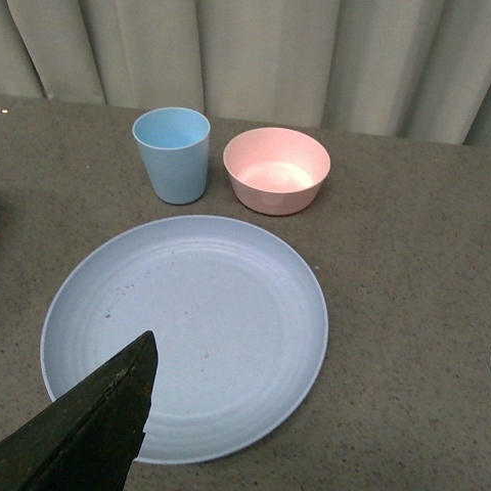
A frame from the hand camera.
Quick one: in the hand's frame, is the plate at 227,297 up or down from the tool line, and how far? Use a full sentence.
The up/down move of the end effector in its own frame that lines it up with the plate at 227,297 is 15.2 cm down.
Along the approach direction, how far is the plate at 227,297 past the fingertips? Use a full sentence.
For the fingertips to be even with the plate at 227,297, the arm must advance 22.3 cm.
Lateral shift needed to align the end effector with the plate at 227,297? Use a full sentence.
Taken left-right from the claw, the plate at 227,297 is located 5.8 cm left.
